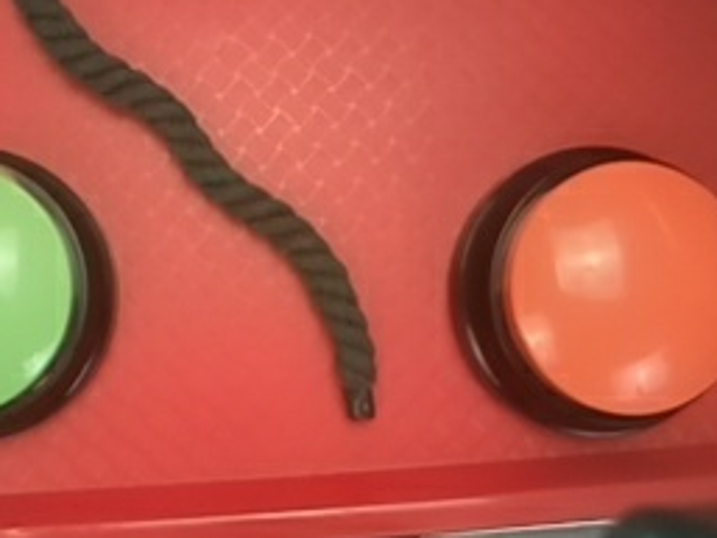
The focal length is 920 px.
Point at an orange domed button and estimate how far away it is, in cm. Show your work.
Pixel: (626, 277)
Opposite edges: (560, 186), (699, 394)
Apparent size = sqrt((699 - 560)^2 + (394 - 186)^2) = 250 px
True size: about 6.9 cm
Distance = focal length * true size / apparent size = 920 * 6.9 / 250 = 25.4 cm
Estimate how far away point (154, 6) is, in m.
0.288
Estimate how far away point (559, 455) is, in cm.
28.4
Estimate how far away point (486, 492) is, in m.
0.277
